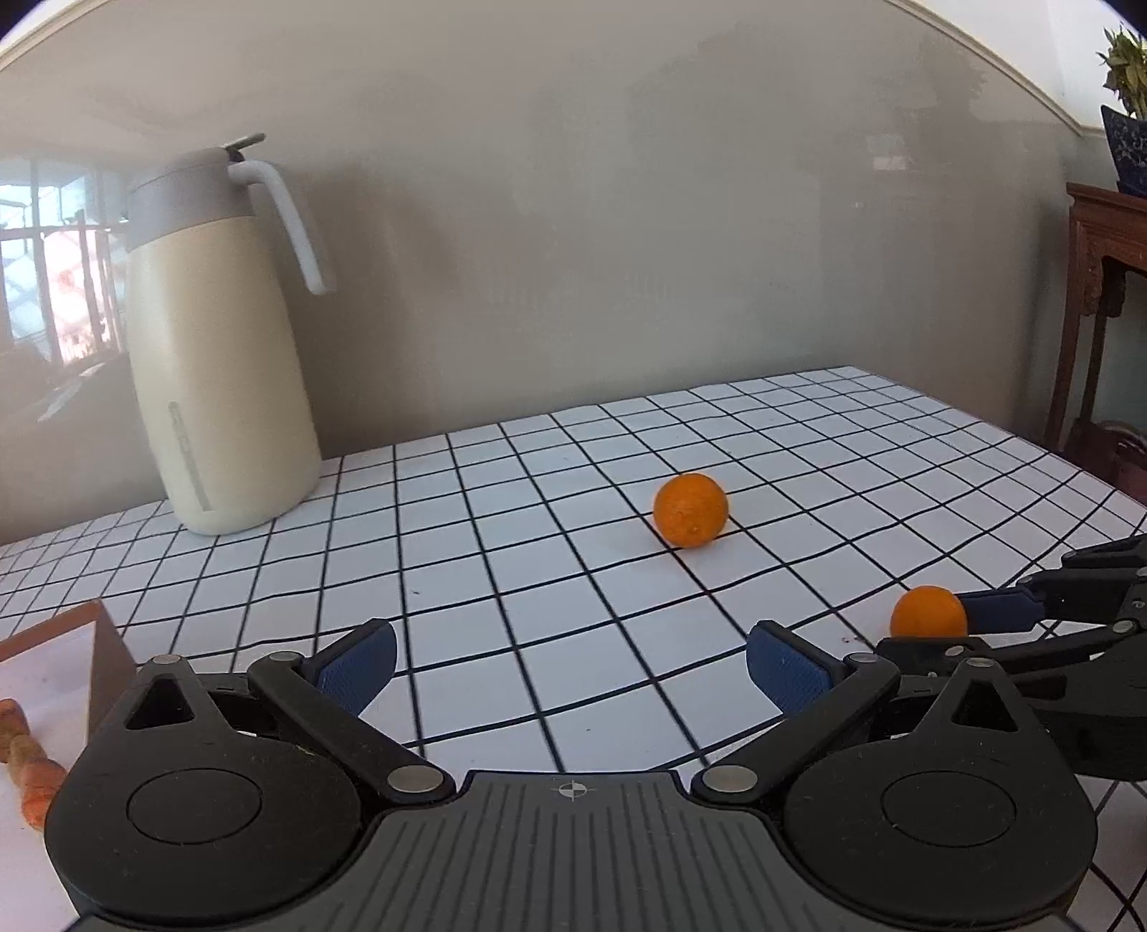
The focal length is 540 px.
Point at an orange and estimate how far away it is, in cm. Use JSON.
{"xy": [690, 506], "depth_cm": 26.7}
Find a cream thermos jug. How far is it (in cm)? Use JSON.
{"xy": [221, 393], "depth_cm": 29.4}
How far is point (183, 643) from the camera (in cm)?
23.0
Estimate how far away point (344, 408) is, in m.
0.455
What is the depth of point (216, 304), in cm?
27.6
